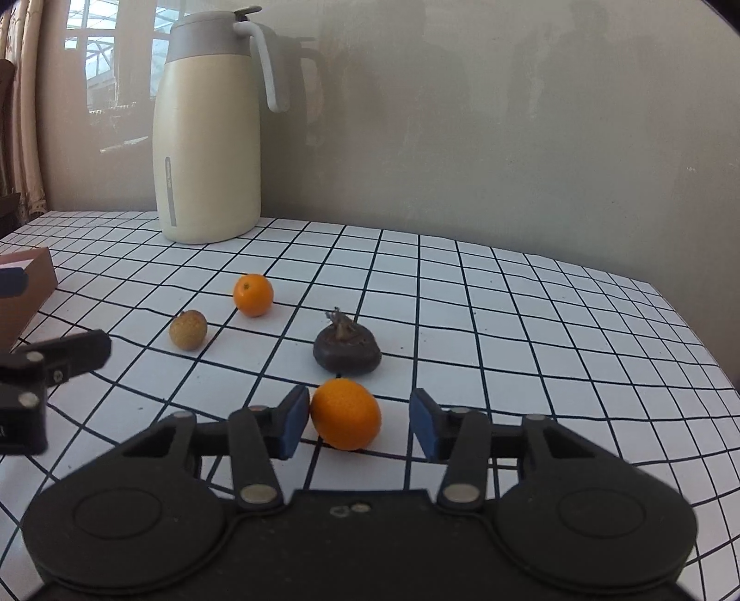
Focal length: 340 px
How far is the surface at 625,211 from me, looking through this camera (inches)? The camera is 14.8 inches from the surface at 625,211.
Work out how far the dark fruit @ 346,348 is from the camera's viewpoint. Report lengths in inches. 8.1 inches.
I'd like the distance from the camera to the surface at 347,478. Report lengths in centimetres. It's about 15.6 centimetres away.
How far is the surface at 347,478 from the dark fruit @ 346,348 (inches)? approx 3.1 inches
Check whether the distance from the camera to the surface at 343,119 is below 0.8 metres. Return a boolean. true
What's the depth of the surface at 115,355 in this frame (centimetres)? It's 20.4 centimetres away.
